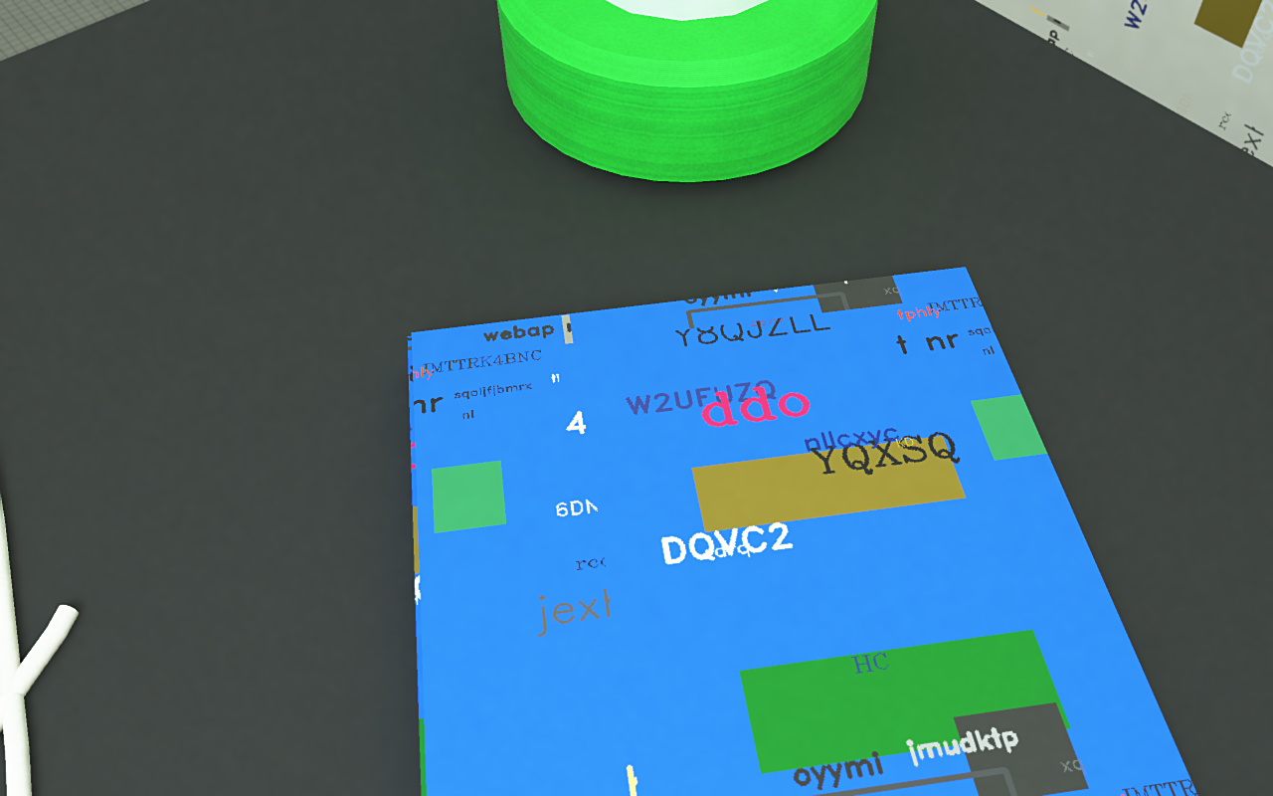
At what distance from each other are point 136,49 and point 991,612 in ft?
0.882

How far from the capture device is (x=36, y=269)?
282 millimetres

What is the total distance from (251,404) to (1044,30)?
17.76 inches

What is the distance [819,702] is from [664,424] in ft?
0.205

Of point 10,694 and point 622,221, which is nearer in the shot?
point 10,694

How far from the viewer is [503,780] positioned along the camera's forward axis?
192 mm

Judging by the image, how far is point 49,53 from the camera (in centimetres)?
33.5

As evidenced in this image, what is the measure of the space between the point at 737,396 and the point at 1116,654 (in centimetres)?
8.2

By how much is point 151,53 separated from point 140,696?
19.5cm

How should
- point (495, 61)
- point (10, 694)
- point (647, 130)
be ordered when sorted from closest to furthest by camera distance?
point (10, 694), point (647, 130), point (495, 61)

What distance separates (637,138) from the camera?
0.926 feet

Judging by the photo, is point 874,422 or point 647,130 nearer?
point 874,422

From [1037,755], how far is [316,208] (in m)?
0.199

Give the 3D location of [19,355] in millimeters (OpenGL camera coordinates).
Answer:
(-133, 9, -265)

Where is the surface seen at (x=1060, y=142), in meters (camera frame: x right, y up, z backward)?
(0.104, 0.063, -0.302)

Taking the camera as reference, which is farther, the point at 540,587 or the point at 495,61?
the point at 495,61

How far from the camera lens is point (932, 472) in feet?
0.746

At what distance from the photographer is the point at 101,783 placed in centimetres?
20.4

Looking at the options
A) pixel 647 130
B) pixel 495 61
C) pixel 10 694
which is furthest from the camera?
pixel 495 61

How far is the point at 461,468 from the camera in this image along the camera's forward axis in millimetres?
230

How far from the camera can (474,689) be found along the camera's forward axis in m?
0.202

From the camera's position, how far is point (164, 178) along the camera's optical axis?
301mm

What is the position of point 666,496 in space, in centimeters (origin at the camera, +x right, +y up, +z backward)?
(0.6, -1.8, -22.5)
